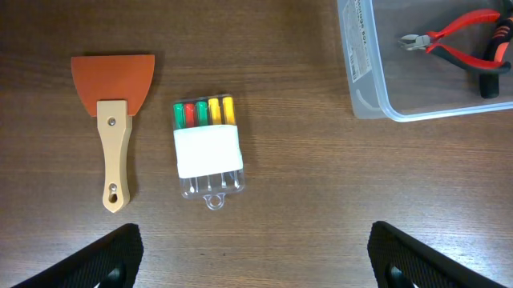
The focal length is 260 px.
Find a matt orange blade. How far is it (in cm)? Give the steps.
Pixel: (111, 77)
Edge pixels: (76, 86), (150, 85)
Apparent size = sqrt((150 - 76)^2 + (86 - 85)^2) = 74 px
Physical size ≈ 8.7 cm
Distance from the camera = focal length * physical size / apparent size = 260 * 8.7 / 74 = 30.6 cm
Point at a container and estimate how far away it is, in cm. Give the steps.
Pixel: (209, 156)
Edge pixels: (201, 97), (216, 210)
Apparent size = sqrt((216 - 201)^2 + (210 - 97)^2) = 114 px
Physical size ≈ 13.4 cm
Distance from the camera = focal length * physical size / apparent size = 260 * 13.4 / 114 = 30.6 cm
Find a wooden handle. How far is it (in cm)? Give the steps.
Pixel: (115, 120)
Edge pixels: (114, 101), (114, 212)
Apparent size = 212 - 101 = 111 px
Physical size ≈ 12.7 cm
Distance from the camera = focal length * physical size / apparent size = 260 * 12.7 / 111 = 29.7 cm
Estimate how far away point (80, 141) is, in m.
0.313
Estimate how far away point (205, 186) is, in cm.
29.9
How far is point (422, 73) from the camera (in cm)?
30.8
